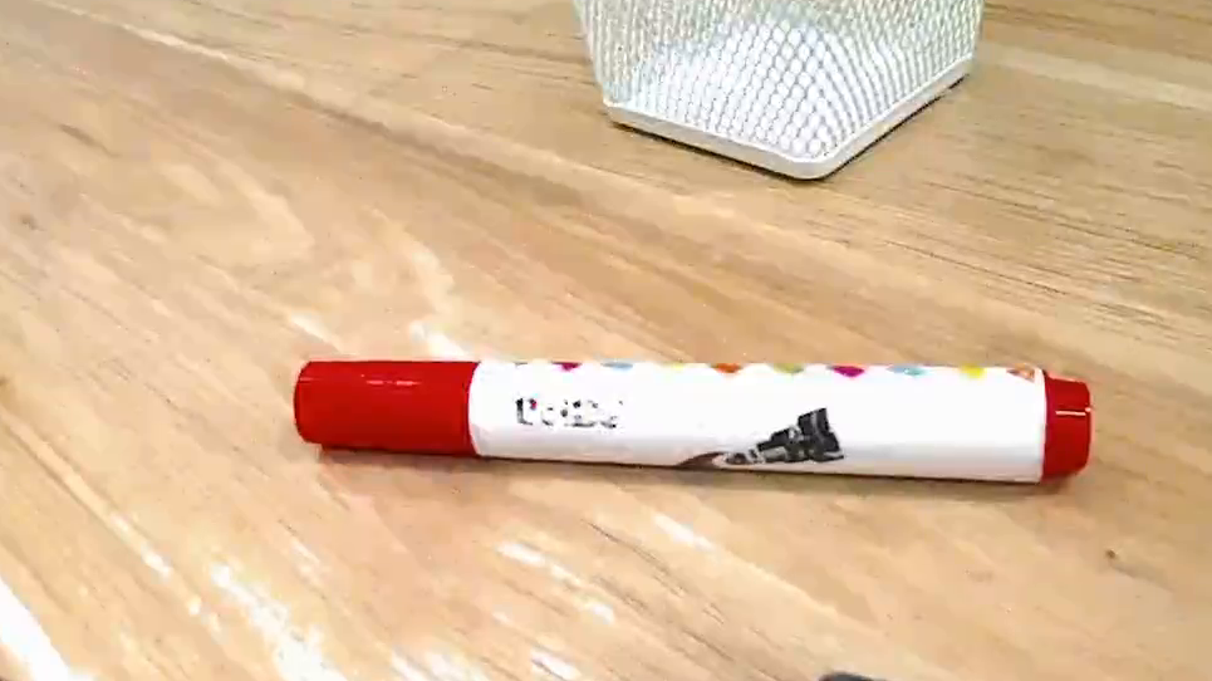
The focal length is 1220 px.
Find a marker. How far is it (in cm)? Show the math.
Location: (884, 422)
Endpoints: (294, 412), (1089, 425)
Span in pixels = √((1089 − 294)² + (425 − 412)²) = 795 px
Real span ≈ 13.5 cm
Distance from the camera = focal length × real span ÷ span in pixels = 1220 × 13.5 ÷ 795 = 20.7 cm
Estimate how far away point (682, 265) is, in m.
0.261
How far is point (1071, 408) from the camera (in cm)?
18.2
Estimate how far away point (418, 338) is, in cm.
26.0
